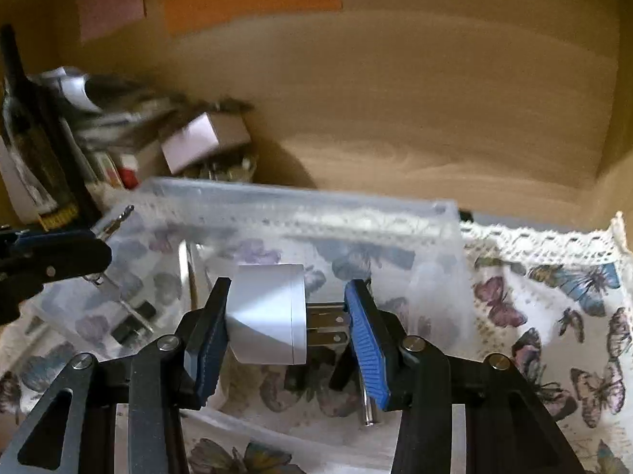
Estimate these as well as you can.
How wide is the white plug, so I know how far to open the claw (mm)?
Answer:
about 28 millimeters
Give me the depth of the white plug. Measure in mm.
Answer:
about 99 millimeters
